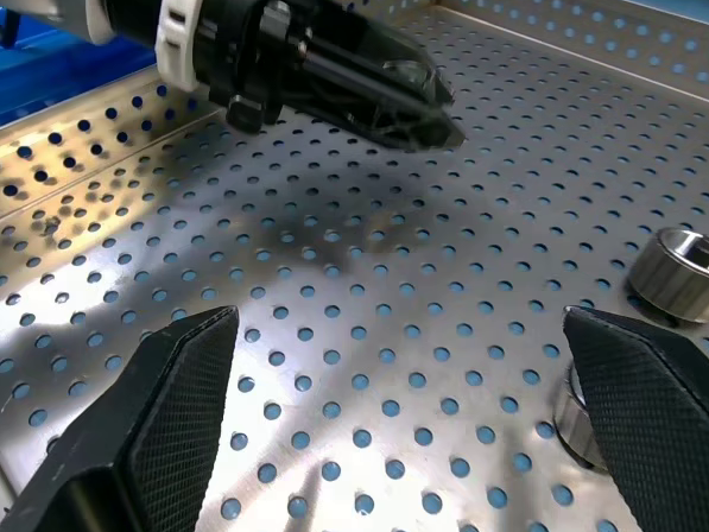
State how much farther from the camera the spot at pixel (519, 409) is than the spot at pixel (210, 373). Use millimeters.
My estimate is 85 mm.
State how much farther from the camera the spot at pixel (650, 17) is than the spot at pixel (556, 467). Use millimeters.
My estimate is 143 mm.
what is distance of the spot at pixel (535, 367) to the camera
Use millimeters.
About 179 mm.
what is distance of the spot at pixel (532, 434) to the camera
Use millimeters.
I'd say 163 mm.
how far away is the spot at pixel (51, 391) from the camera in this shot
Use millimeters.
About 171 mm from the camera.
